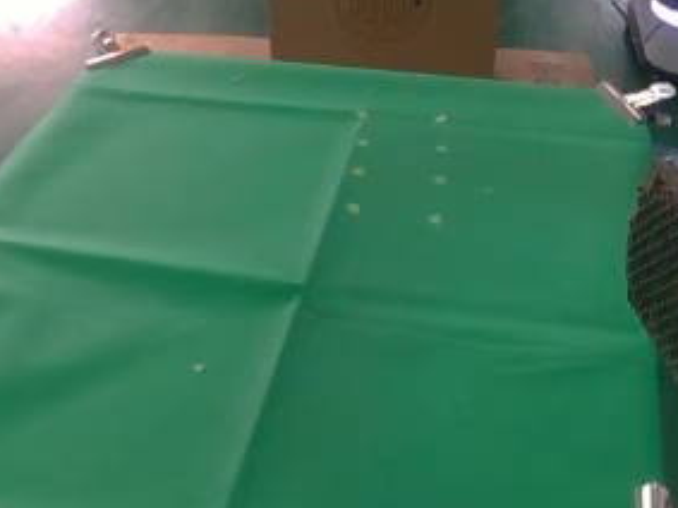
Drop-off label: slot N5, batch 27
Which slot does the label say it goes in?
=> Slot N5
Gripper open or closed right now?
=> Can't tell, no jaws clearly visible.
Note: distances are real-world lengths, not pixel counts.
How far is the spot at [327, 473] away from the spot at [604, 295]?
=> 27.3 cm
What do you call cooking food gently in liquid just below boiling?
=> Simmering
Between the spot at [317, 140] and the cloth at [288, 322], what's closest to the camera?
=> The cloth at [288, 322]
What's the length of the vector from the cloth at [288, 322] to the spot at [317, 140]?
=> 24.2 cm
Work out how far the spot at [212, 123] is from the camera's viewpoint.
=> 99.1 cm
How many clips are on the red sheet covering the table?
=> The sheet is green, not red, and three metal clips or clip parts are visible around its edges.
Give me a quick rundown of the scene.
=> A creased green sheet covers most of the view, with metal clips at its edges. Small pale bits sit on it, mostly in two short rows toward the far side. A brown cardboard-like object stands behind the far edge, and a dark textured object is at the right.
